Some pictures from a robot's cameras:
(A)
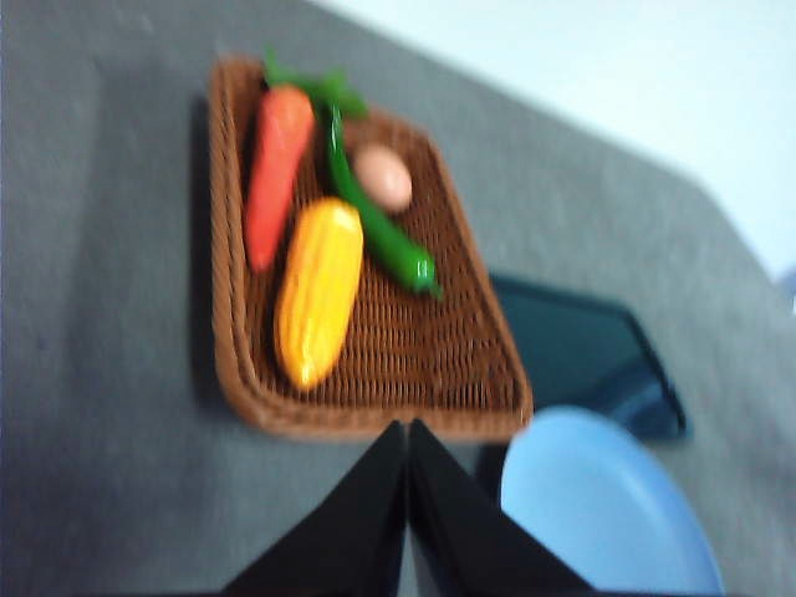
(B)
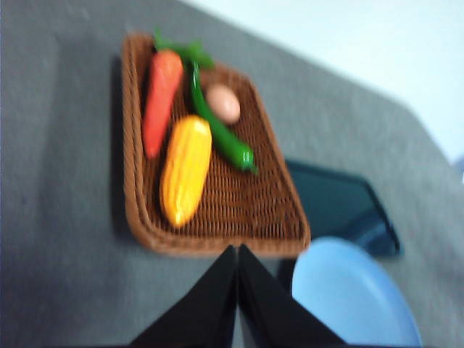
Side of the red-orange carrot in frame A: left.
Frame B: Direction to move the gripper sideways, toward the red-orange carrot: left.
